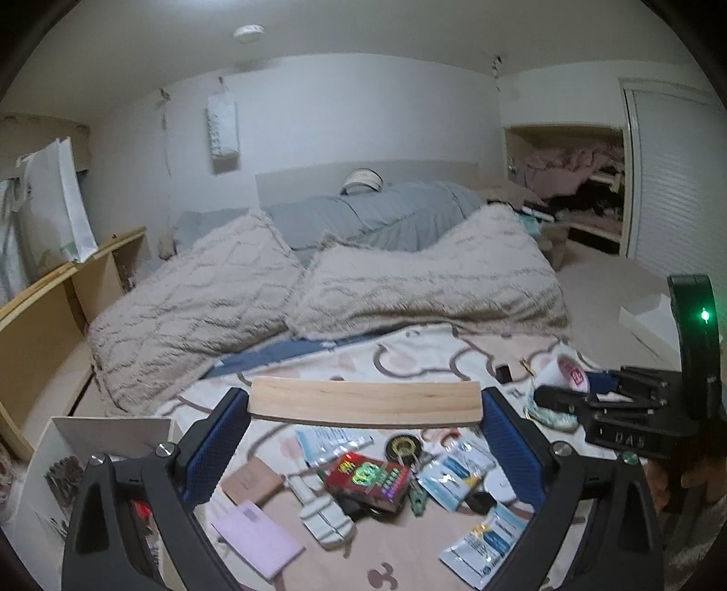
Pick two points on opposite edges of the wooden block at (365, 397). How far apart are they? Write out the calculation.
True size ≈ 1.8 cm
Edge pixels: (365, 427), (366, 382)
Size in the image = √((366 - 365)² + (427 - 382)²) = 45 px
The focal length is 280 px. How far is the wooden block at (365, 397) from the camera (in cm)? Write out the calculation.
Distance = focal length × true size / size in the image = 280 × 1.8 / 45 = 11.2 cm
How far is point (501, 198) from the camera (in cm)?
110.3
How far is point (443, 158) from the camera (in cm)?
124.0
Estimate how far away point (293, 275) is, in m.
0.768
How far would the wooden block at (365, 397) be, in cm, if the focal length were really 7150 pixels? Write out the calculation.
Distance = focal length × true size / size in the image = 7150 × 1.8 / 45 = 286.0 cm
